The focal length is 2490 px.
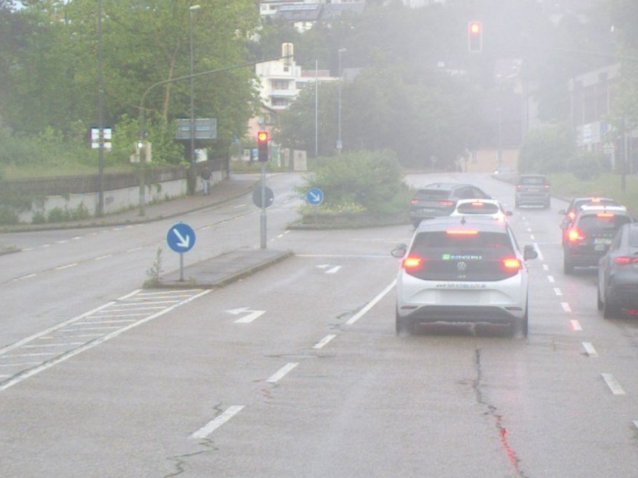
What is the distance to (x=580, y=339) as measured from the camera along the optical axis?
99.1 feet

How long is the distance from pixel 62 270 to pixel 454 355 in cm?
2207

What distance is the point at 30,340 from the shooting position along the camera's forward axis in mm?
28669

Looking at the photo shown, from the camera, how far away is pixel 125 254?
48182 mm

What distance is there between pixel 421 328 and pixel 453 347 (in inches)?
143

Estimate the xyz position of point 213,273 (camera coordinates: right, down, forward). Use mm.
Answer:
(-2022, 670, 47694)

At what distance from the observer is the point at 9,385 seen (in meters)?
21.9

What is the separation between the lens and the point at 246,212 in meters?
48.4

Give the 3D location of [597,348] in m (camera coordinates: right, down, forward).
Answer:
(3.23, 1.26, 28.71)

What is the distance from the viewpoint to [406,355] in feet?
88.2

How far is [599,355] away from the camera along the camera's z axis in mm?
27340

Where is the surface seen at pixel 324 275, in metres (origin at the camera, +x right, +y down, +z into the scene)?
(0.11, 0.72, 48.91)

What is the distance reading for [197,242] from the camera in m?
48.3

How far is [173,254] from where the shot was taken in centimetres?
4782
